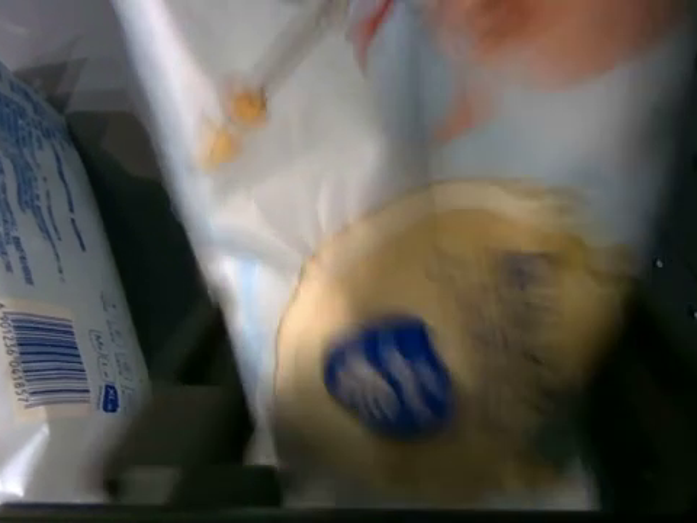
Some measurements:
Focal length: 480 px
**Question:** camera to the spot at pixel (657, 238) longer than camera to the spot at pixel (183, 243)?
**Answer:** No.

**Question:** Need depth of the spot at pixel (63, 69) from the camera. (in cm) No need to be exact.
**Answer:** 28 centimetres.

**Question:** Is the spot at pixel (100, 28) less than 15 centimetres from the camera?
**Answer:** No.

